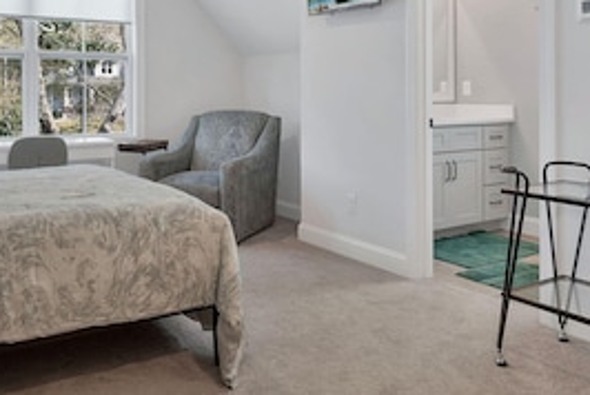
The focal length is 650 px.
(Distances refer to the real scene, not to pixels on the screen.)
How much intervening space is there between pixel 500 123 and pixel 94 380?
3.69 metres

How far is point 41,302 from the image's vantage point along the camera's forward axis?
7.62ft

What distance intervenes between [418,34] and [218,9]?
2.37 meters

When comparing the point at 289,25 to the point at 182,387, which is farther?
the point at 289,25

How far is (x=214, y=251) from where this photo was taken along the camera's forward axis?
8.70ft

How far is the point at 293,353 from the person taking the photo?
2.90 m

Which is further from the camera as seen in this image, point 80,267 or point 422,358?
point 422,358

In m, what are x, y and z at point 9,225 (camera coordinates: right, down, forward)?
(-1.03, 0.10, 2.28)

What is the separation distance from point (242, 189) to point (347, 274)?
111 centimetres

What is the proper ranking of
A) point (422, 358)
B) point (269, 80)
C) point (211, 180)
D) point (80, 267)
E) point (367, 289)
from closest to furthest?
point (80, 267) < point (422, 358) < point (367, 289) < point (211, 180) < point (269, 80)

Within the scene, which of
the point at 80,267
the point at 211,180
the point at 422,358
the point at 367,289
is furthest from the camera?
the point at 211,180

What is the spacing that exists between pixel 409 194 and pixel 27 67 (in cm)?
322

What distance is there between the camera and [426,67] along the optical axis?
3.87 meters

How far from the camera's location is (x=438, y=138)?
472 cm

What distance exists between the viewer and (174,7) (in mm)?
5578

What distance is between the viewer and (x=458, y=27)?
5509mm

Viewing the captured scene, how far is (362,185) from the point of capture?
4.33 meters

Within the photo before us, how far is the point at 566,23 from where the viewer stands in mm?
3045

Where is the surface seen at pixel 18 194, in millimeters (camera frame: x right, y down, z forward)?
(-1196, -18, 2732)

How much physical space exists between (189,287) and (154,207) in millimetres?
348

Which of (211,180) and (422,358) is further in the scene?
(211,180)

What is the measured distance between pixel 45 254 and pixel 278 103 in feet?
11.6

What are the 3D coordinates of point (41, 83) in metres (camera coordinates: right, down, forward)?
(-2.10, -0.95, 5.15)
